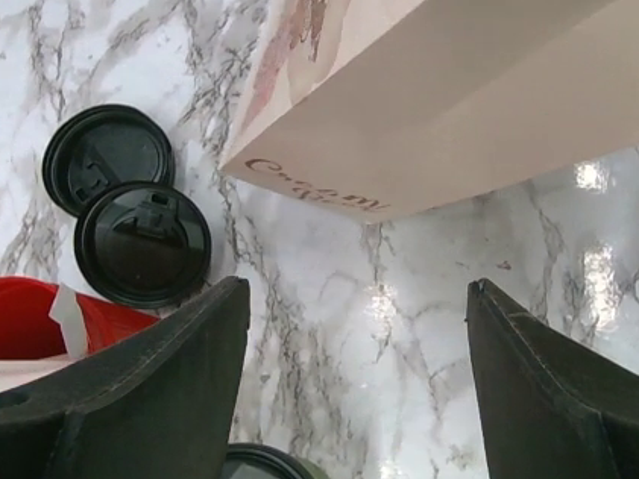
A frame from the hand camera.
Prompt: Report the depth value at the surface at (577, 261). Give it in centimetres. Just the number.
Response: 39.5

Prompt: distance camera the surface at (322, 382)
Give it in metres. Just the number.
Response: 0.412

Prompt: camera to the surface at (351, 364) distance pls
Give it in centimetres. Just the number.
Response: 41.1

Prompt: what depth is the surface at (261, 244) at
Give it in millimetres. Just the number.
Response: 448

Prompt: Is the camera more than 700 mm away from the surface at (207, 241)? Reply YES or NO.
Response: NO.

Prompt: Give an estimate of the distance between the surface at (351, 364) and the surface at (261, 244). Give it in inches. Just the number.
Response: 4.4

